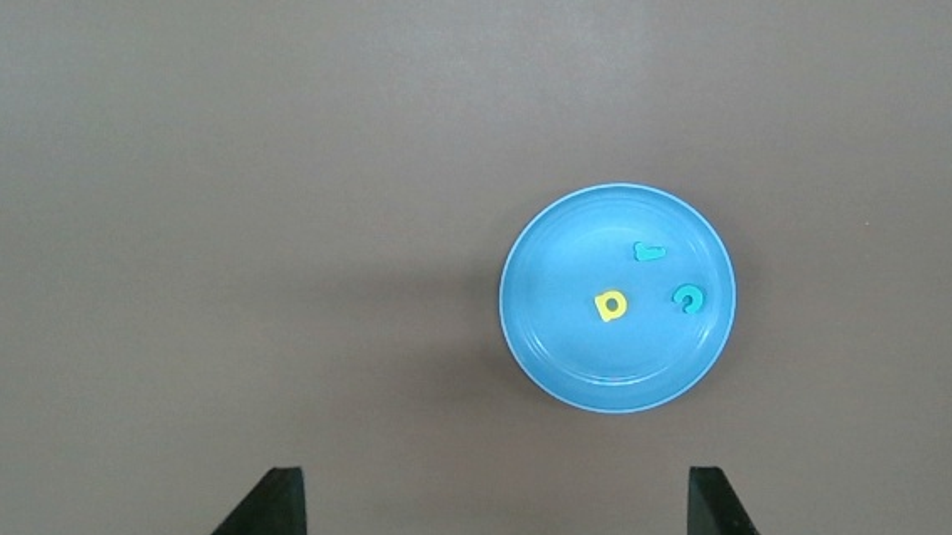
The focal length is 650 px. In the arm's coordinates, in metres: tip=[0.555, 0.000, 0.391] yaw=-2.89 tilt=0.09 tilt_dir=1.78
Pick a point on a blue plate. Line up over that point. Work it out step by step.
Blue plate: at (619, 282)
Spot straight below the gripper: (529, 230)
Error right in the image ~ 0.076 m
Error up in the image ~ -0.050 m
Image right, in the arm's axes = (cos(yaw), sin(yaw)) = (cos(-2.89), sin(-2.89)) = (-0.969, -0.249)
Image up, in the arm's axes = (-sin(yaw), cos(yaw)) = (0.249, -0.969)
Move = error right * image right + error up * image up = 0.076 * (-0.969, -0.249) + (-0.050) * (0.249, -0.969) = (-0.086, 0.030) m
New position = tip + move = (0.555, 0.000) + (-0.086, 0.030) = (0.469, 0.030) m
Length of the move = sqrt((-0.086)**2 + 0.030**2) = 0.091 m
Lined up before the move (within 0.02 m)? 0.091 >= 0.02, so no
